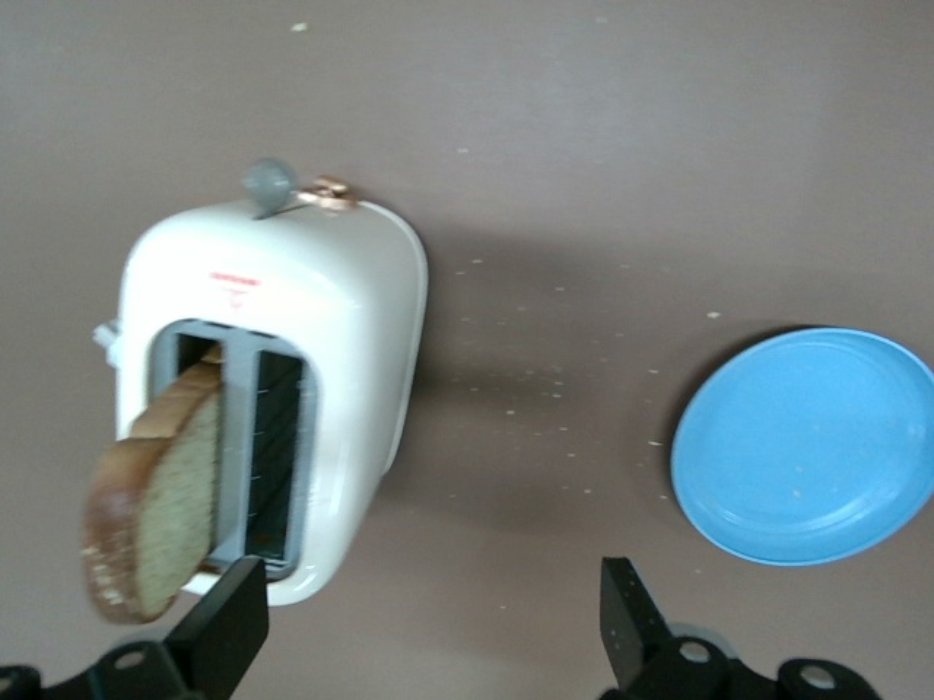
Question: Roughly where is the toaster relative to the camera, in cm? Use x forward, y left, z up for the axes and give x, y, z.
Answer: (26.2, 7.5, 3.2)

Question: Output the position of the bread minus the position of the fingertips, along camera axes x forward, y left, z up, in cm.
Answer: (7.2, 12.5, 0.1)

